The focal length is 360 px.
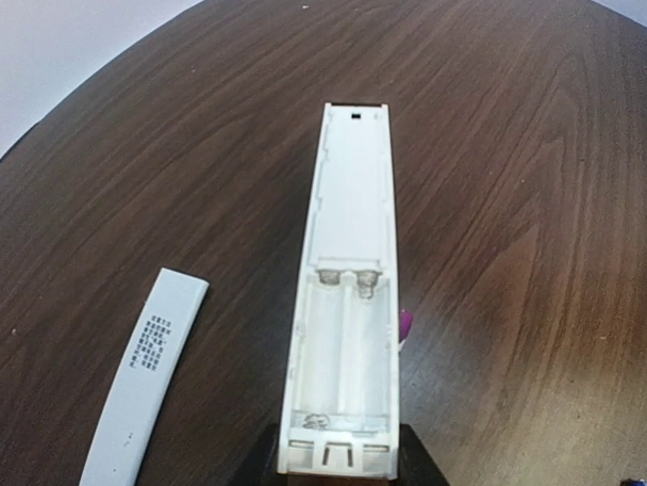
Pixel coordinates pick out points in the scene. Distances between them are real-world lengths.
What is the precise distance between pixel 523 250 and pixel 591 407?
3.23 inches

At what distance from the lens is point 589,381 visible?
12.0cm

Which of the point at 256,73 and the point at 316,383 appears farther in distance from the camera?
the point at 256,73

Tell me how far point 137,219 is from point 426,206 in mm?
162

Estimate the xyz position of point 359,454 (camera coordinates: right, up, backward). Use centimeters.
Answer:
(0.8, -5.0, -7.4)

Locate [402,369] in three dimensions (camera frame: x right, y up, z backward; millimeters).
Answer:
(32, -51, -136)

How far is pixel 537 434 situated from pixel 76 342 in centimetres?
22.6

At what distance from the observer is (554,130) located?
19.7 cm

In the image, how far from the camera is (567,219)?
16.3cm

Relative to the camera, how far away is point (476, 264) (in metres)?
0.156

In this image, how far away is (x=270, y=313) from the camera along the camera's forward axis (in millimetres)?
154

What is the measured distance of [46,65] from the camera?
276 millimetres

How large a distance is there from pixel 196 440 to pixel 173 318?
0.183ft

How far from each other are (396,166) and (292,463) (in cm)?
15.7

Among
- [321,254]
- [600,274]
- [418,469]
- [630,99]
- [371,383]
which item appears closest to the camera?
[418,469]

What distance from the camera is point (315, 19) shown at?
296mm

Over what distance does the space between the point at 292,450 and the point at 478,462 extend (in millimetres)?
86

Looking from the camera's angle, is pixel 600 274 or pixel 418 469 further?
pixel 600 274

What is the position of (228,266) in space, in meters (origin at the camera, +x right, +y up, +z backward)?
(-0.046, -0.011, -0.169)

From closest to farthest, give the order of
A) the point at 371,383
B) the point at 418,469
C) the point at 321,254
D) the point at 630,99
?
the point at 418,469, the point at 371,383, the point at 321,254, the point at 630,99

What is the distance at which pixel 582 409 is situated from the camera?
0.115 m

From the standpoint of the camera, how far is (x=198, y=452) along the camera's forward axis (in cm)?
12.5
